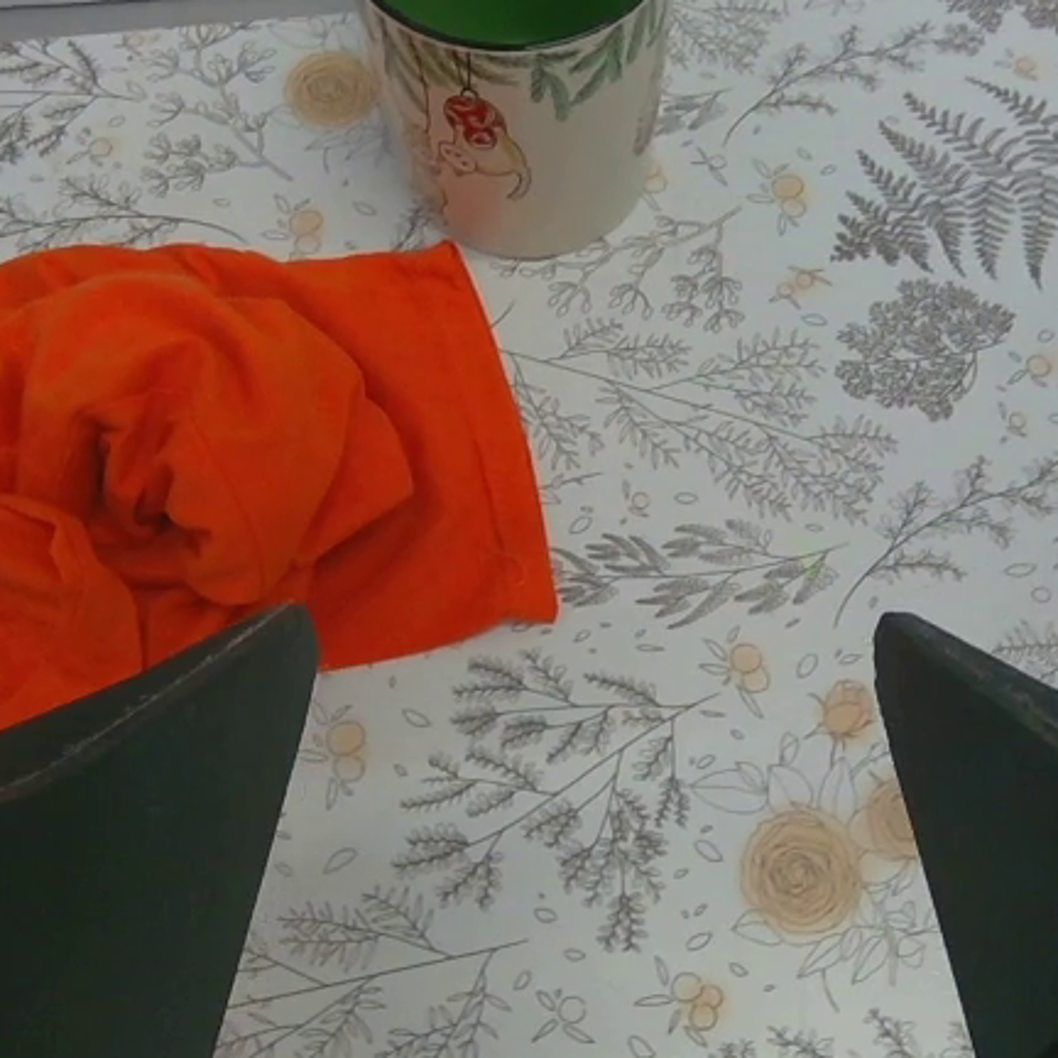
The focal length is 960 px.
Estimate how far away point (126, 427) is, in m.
0.293
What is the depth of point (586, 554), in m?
0.343
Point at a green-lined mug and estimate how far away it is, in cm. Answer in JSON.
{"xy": [510, 67], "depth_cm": 27.9}
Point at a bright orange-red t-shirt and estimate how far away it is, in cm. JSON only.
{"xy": [131, 471], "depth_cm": 29.7}
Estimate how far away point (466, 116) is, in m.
0.301
